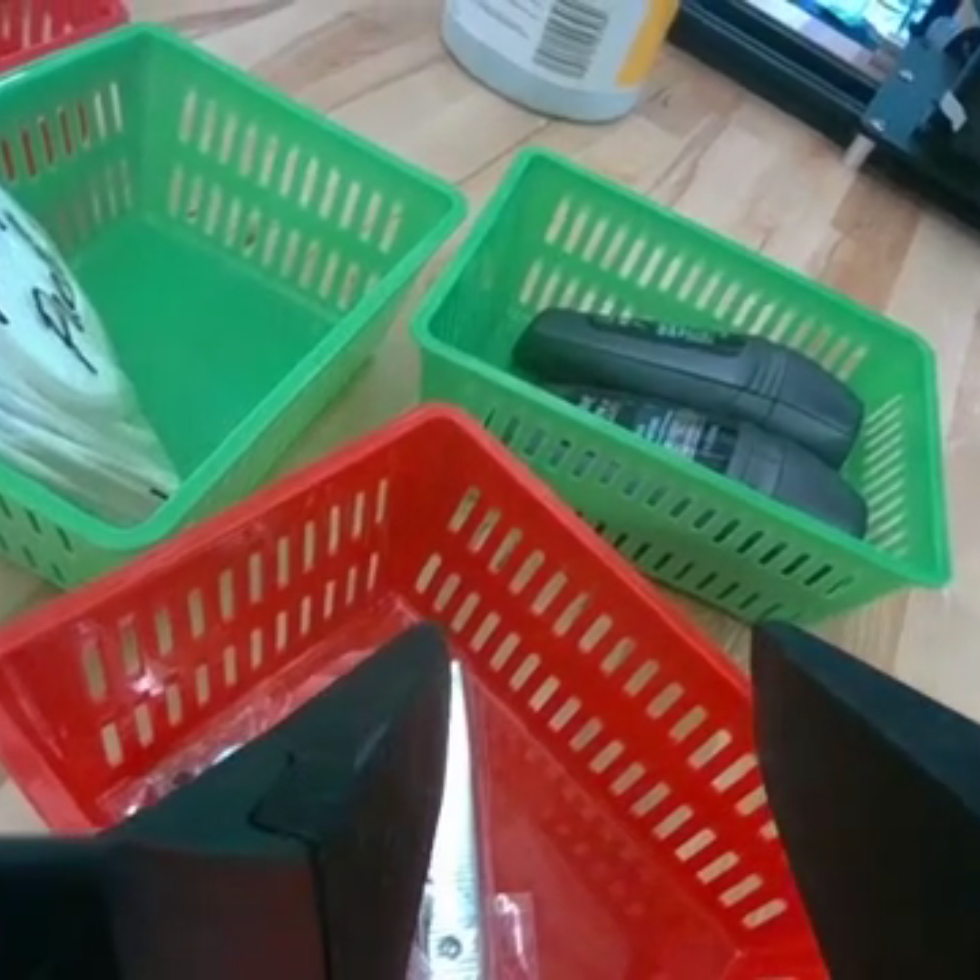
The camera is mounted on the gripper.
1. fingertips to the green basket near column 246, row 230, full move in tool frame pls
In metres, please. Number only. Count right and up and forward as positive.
[-0.103, 0.040, 0.197]
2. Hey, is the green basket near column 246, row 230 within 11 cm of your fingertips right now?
No
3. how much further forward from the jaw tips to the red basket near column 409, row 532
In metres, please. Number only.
0.107
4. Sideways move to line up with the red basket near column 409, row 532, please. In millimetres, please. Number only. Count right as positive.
-41
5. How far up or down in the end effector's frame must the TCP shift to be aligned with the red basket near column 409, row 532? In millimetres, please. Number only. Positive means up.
-27
